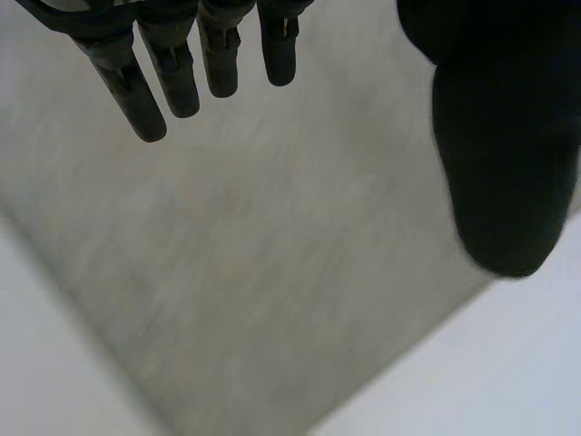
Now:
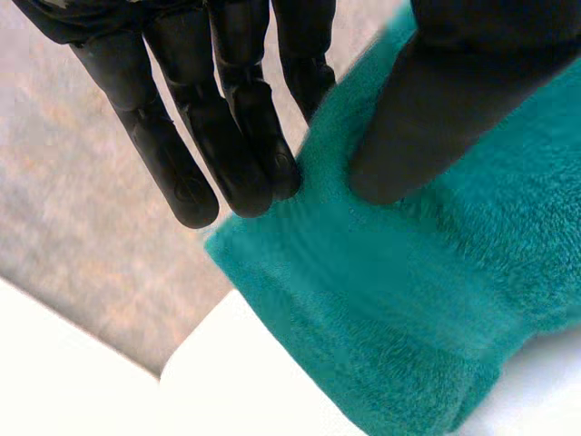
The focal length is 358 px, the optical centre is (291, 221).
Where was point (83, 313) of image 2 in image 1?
[170, 400]
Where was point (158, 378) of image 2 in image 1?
out of view
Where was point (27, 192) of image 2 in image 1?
[154, 260]
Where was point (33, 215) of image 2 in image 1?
[152, 284]
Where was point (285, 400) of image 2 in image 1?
out of view
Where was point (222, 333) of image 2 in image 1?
out of view
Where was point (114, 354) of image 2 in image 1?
out of view
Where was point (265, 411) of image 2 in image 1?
out of view
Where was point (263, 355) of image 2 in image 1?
out of view
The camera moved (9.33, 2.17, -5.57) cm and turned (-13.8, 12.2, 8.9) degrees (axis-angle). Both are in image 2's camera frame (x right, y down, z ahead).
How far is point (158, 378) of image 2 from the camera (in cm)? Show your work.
Match in image 1: out of view, so can't triangulate
Depth ≈ 68.7 cm
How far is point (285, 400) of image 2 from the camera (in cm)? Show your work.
Match in image 1: out of view, so can't triangulate
Depth ≈ 40.6 cm
